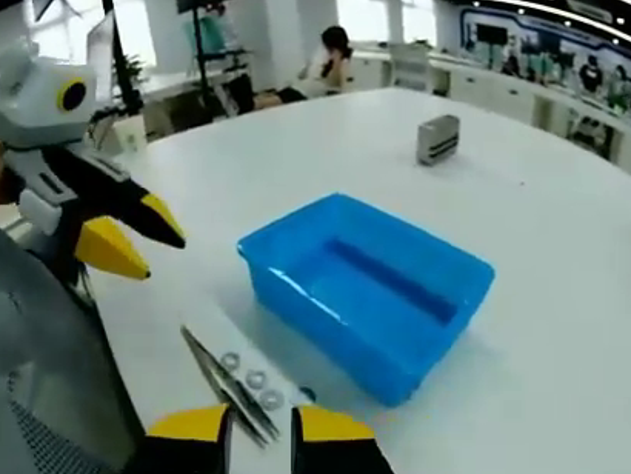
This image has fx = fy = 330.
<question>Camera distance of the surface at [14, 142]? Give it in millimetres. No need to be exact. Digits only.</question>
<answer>138</answer>
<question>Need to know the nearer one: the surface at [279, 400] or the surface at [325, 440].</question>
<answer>surface at [325, 440]</answer>
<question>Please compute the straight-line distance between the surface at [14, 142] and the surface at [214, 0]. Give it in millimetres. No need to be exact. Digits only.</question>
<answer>1764</answer>
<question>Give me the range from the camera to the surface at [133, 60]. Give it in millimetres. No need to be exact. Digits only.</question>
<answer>2386</answer>
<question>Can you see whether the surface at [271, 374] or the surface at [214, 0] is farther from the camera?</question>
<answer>surface at [214, 0]</answer>
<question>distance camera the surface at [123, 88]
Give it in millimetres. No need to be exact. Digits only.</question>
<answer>724</answer>
